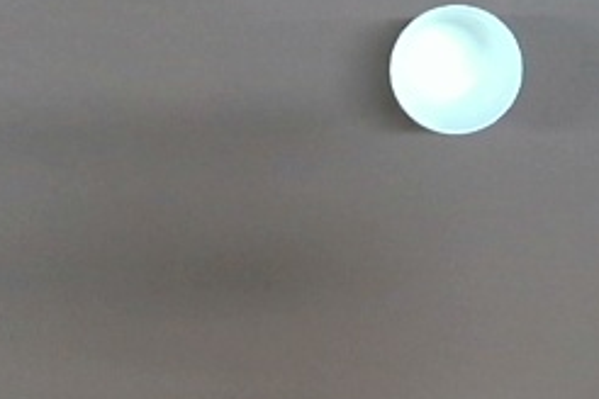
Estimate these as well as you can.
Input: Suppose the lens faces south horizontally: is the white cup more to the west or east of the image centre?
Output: west
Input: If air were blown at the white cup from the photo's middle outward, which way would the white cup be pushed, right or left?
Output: right
